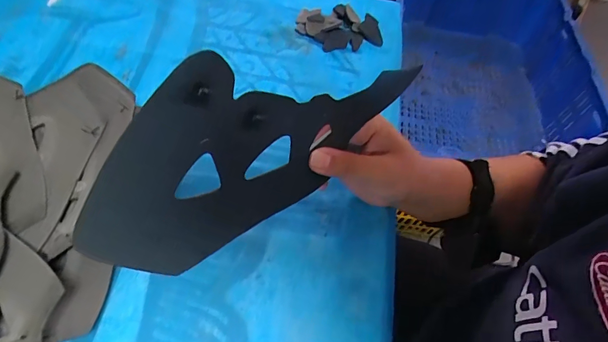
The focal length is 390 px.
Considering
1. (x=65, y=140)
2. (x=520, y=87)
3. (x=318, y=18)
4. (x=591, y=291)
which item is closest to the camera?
(x=591, y=291)

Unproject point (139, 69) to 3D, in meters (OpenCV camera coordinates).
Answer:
(-0.180, -0.111, 0.423)

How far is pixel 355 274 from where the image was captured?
311 millimetres

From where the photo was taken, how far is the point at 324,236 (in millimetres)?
328

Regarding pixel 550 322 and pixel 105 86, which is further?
pixel 105 86

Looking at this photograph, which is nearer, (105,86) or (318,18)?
(105,86)

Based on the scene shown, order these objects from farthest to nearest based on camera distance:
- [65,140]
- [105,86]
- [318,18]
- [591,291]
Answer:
[318,18] → [105,86] → [65,140] → [591,291]

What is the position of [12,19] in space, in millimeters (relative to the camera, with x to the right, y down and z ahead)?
(-347, -180, 460)

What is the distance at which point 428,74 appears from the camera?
1.074m

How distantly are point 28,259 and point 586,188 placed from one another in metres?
0.386

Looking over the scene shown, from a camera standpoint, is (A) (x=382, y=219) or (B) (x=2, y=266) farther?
(A) (x=382, y=219)

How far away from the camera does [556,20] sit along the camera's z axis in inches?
42.23

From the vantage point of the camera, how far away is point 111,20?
466 mm

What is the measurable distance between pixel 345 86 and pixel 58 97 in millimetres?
287

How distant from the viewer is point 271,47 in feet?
1.505

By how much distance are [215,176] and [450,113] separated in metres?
0.892

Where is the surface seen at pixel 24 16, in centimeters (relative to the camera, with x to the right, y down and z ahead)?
(-33.4, -18.5, 46.3)

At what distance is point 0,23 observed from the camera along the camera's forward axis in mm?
454

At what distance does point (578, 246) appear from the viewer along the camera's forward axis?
26.5 cm

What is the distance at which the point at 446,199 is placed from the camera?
336 mm

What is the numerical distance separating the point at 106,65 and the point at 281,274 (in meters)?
0.306

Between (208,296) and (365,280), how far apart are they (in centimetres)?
12.3

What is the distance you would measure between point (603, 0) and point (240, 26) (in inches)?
81.65
